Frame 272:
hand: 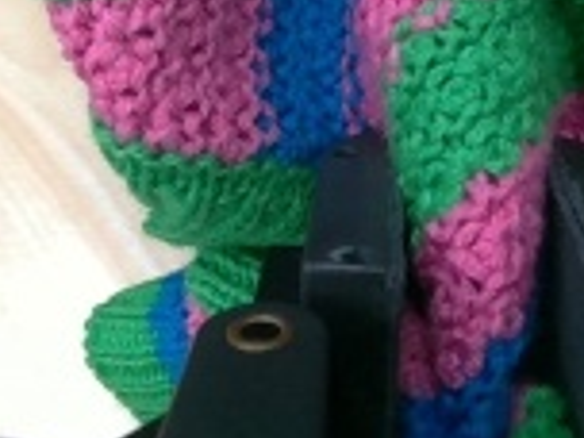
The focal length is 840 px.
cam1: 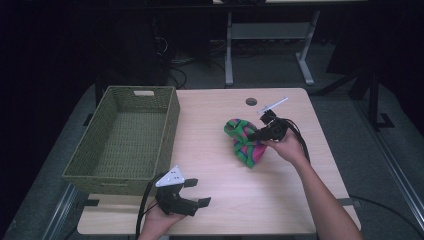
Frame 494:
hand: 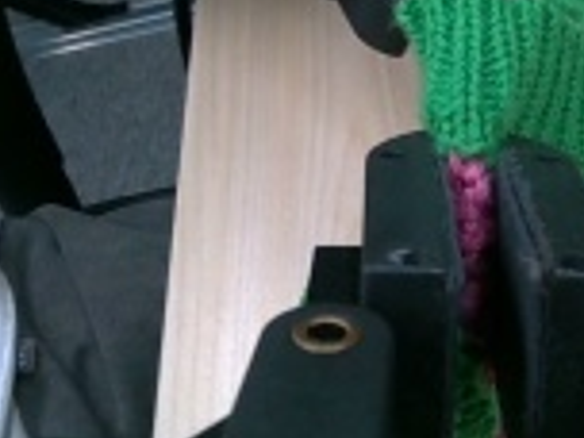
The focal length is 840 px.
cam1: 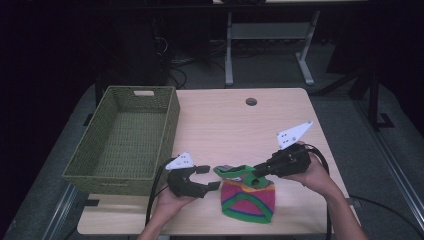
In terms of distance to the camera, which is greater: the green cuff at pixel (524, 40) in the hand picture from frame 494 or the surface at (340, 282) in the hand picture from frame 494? Of the green cuff at pixel (524, 40) in the hand picture from frame 494 and the surface at (340, 282) in the hand picture from frame 494, the one farther from the camera is the green cuff at pixel (524, 40) in the hand picture from frame 494.
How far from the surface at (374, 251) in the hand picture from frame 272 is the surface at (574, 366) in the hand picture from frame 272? Going straight from the surface at (574, 366) in the hand picture from frame 272 to the surface at (374, 251) in the hand picture from frame 272 covers 2.2cm.
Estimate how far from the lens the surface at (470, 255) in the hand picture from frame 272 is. The scene depth at the surface at (470, 255) in the hand picture from frame 272 is 8.2cm.
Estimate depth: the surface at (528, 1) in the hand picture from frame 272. By my estimate, the surface at (528, 1) in the hand picture from frame 272 is 8.5cm from the camera.
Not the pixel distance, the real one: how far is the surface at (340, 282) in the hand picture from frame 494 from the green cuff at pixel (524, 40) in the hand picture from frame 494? The estimated distance from the green cuff at pixel (524, 40) in the hand picture from frame 494 to the surface at (340, 282) in the hand picture from frame 494 is 5.8cm.
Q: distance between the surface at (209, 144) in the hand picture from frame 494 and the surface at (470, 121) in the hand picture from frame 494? The distance separating the surface at (209, 144) in the hand picture from frame 494 and the surface at (470, 121) in the hand picture from frame 494 is roughly 22.5cm.
